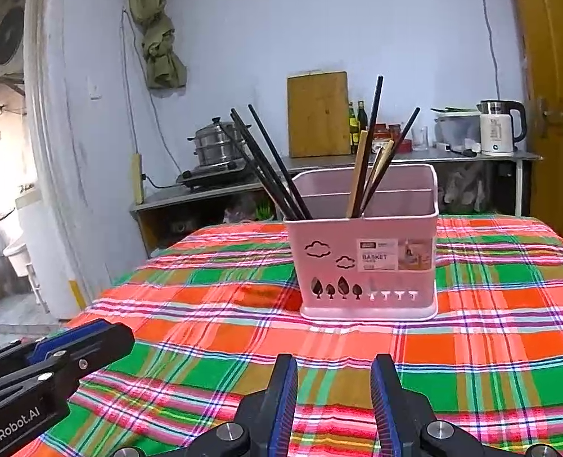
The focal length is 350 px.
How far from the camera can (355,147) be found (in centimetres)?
172.2

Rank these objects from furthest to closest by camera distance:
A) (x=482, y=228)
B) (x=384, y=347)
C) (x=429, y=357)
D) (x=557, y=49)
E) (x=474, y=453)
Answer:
(x=557, y=49) → (x=482, y=228) → (x=384, y=347) → (x=429, y=357) → (x=474, y=453)

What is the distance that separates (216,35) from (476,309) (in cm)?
194.6

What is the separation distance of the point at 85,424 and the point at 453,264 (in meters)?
0.449

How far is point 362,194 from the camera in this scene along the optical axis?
310mm

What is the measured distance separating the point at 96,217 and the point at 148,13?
1121mm

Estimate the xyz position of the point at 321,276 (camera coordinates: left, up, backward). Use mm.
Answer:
(-40, -48, -345)

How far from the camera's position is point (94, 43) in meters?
1.262

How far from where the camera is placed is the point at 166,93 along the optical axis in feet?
6.156

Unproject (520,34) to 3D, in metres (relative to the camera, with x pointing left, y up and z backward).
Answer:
(-1.234, 1.152, -1.348)

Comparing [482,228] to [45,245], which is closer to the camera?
[482,228]

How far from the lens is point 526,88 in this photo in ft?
4.747

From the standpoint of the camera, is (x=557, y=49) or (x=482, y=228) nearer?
(x=482, y=228)

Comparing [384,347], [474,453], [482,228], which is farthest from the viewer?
[482,228]

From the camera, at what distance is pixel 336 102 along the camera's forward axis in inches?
65.64

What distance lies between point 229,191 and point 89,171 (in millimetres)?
634

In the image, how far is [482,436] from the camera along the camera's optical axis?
16.8 centimetres

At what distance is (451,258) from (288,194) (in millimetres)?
230

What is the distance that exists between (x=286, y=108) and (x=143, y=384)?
1.706 meters

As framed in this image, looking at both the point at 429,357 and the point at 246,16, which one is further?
the point at 246,16

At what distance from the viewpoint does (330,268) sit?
33.8 cm

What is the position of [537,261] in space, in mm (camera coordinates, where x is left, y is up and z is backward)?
(-324, -32, -351)

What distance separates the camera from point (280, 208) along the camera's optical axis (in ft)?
1.133
